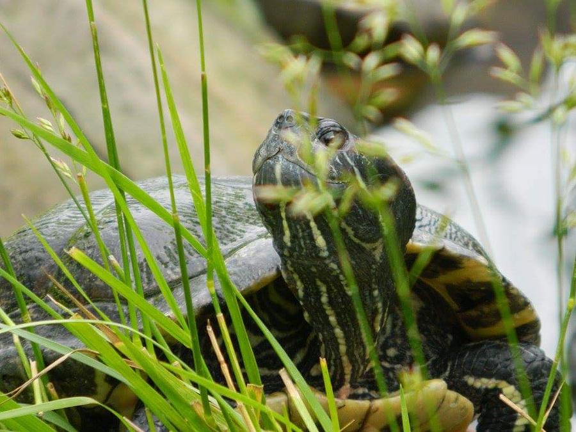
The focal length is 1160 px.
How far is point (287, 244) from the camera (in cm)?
38.9
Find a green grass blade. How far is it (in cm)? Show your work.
Position in the image: (216, 254)
Endpoints: (157, 52), (244, 392)
Size in pixels = sqrt((244 - 157)**2 + (392 - 52)**2) = 351 px
Actual size ~ 9.5 cm
Distance = focal length * actual size / size in pixels = 1160 * 9.5 / 351 = 31.4 cm
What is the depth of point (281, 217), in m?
0.381
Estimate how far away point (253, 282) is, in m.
0.405
